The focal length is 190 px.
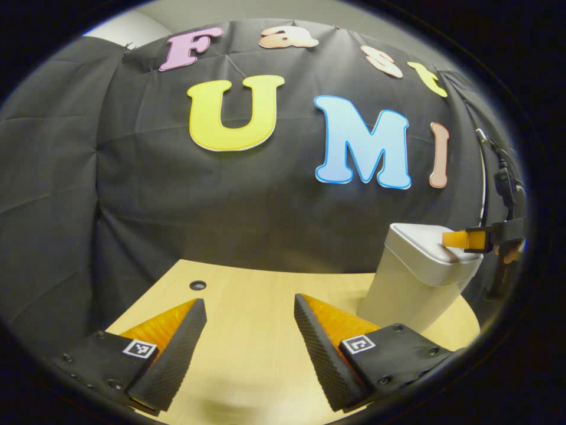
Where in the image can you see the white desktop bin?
(417,283)

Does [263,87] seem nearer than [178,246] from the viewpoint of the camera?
Yes

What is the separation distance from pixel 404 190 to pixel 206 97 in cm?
83.4

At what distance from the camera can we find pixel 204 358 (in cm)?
28.2

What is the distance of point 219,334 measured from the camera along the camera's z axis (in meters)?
0.371

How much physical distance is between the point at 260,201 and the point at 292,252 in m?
0.238

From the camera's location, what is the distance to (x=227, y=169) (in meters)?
0.591

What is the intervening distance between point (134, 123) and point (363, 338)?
93.8 cm

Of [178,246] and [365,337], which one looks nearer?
[365,337]

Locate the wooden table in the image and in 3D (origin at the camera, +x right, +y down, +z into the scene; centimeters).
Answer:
(246,354), at (-6.3, 38.0, 32.0)

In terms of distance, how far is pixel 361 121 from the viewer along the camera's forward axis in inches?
22.11

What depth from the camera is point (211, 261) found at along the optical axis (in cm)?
68.5

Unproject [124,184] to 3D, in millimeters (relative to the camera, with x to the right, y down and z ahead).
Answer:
(-653, -144, 579)

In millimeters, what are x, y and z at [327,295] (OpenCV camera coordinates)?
(169, 324, 596)

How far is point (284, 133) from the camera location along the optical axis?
22.50 inches

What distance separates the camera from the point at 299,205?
0.624 metres

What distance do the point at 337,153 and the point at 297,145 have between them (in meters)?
0.136

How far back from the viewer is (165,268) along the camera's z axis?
67.7cm
